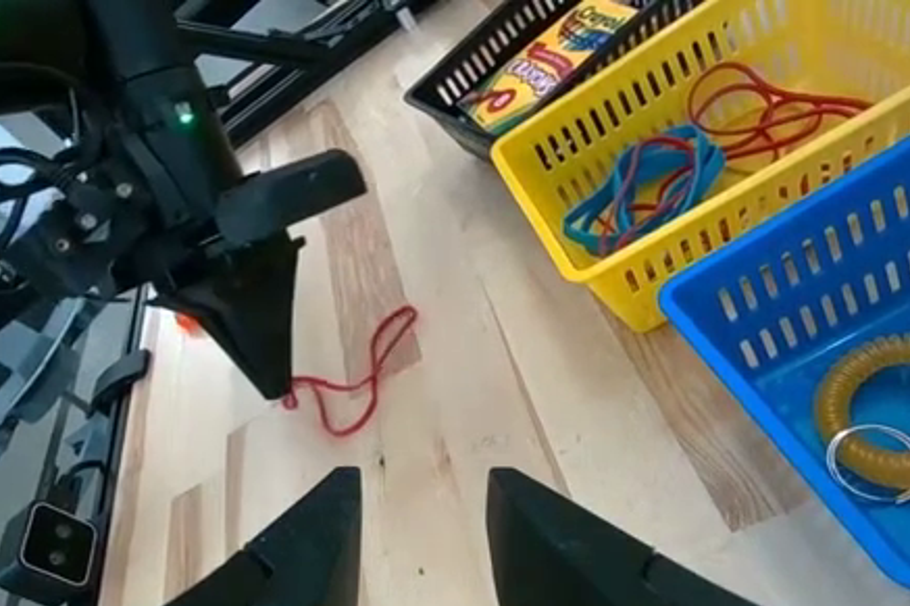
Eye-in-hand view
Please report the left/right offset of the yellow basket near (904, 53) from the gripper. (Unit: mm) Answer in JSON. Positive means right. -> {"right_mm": 189}
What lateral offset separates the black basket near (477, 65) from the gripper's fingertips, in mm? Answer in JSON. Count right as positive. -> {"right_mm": 58}
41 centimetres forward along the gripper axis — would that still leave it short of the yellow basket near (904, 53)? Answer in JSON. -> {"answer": false}
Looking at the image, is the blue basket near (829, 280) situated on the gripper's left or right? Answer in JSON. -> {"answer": "right"}
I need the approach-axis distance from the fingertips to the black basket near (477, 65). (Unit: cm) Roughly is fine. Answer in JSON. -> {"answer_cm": 36}
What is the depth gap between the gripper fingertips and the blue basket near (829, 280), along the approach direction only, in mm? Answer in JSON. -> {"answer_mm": 123}
